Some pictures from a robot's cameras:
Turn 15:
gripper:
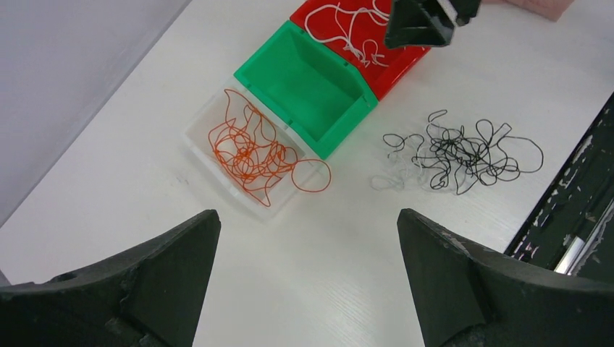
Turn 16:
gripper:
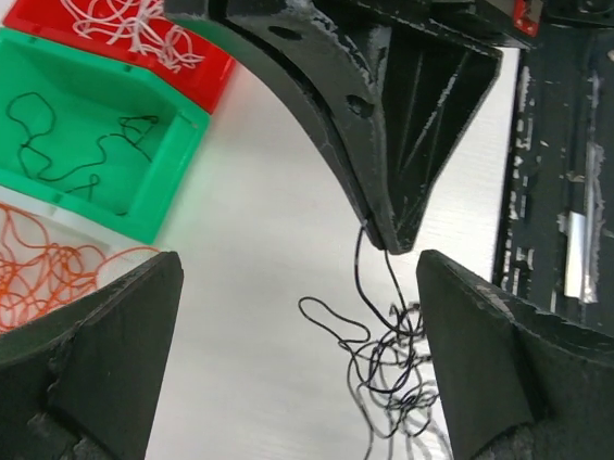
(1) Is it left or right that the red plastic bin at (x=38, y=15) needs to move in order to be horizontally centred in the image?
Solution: right
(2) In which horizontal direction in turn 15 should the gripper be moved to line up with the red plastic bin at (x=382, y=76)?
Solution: right
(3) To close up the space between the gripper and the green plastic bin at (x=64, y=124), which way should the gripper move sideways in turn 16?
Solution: left
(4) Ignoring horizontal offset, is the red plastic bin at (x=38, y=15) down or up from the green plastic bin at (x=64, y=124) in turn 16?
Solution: up
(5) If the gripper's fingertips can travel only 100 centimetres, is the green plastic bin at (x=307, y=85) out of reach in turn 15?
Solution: no
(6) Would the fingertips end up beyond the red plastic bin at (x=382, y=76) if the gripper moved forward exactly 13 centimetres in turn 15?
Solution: no
